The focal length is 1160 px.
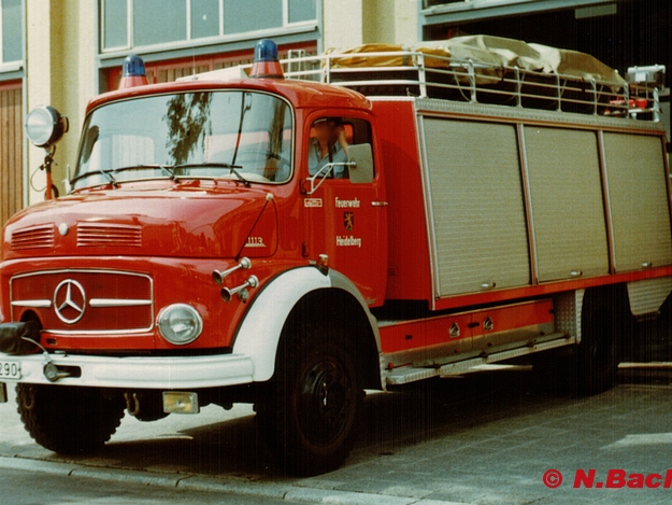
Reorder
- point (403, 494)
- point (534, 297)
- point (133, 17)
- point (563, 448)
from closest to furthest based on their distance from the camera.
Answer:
point (403, 494) → point (563, 448) → point (534, 297) → point (133, 17)

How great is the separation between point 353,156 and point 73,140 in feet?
29.1

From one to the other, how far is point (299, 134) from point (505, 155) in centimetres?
265

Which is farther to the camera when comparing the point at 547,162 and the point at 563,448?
the point at 547,162

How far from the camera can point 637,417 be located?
31.5 feet

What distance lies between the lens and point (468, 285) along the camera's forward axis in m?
9.08

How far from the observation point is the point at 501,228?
9.65 metres

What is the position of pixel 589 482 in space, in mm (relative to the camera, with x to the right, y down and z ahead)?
(1532, 1389, 7021)

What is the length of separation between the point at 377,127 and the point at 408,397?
341 cm

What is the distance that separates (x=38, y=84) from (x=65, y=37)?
0.77m

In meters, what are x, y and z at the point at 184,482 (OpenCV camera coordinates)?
(-0.96, 1.46, 7.35)

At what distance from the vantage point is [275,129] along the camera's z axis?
25.5ft

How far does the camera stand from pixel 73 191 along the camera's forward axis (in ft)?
26.9

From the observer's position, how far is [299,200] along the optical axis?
25.3 ft

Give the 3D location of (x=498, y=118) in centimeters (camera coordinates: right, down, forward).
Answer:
(137, -112, 979)

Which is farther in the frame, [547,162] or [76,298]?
[547,162]

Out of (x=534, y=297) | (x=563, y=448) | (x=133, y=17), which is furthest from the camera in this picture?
(x=133, y=17)

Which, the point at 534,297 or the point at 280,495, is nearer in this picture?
the point at 280,495

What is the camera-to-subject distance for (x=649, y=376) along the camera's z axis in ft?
41.2

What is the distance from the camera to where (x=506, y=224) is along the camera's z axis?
9.73m

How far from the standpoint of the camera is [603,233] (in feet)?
36.9

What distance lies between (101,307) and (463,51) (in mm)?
4257

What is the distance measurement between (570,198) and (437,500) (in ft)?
15.9
